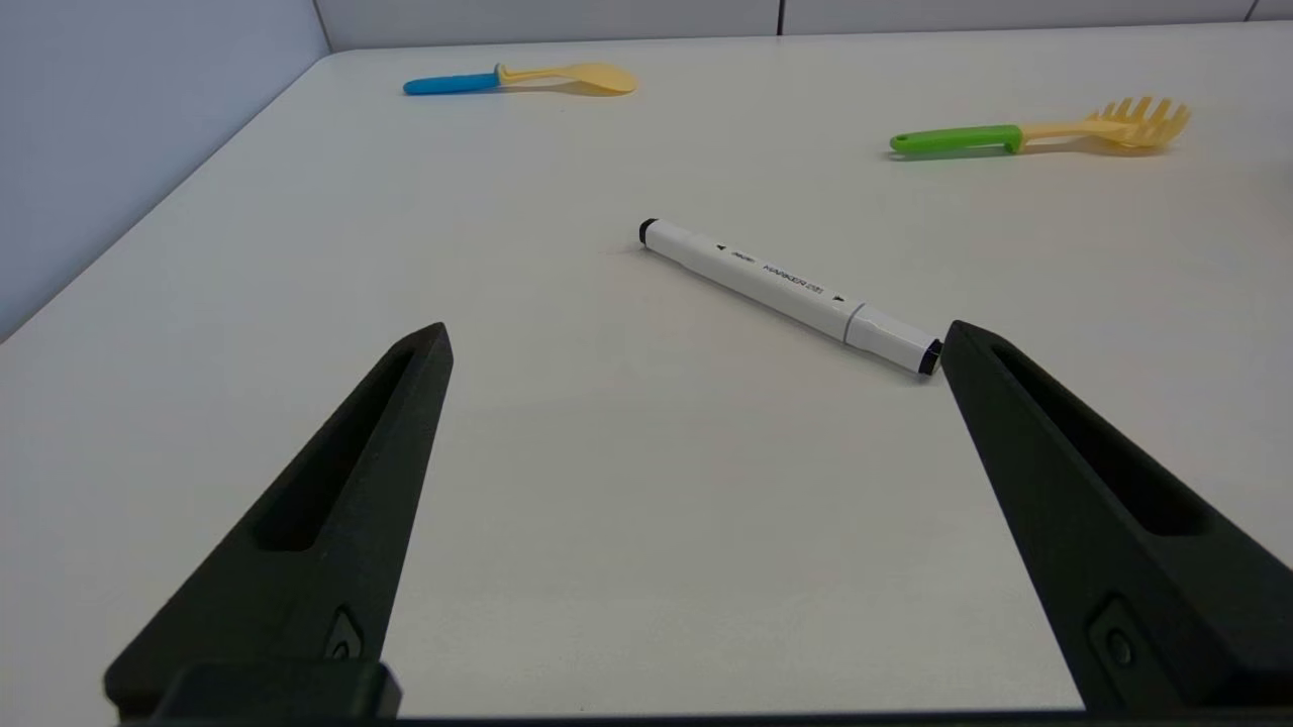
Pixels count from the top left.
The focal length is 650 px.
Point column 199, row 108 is 1.0 inches above the work surface.
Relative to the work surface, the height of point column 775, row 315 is 0.0 inches.
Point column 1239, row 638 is 4.6 inches above the work surface.
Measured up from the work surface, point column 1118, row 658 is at 4.0 inches.
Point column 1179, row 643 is 4.4 inches above the work surface.
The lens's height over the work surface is 7.0 inches.
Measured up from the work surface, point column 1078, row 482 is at 4.4 inches.
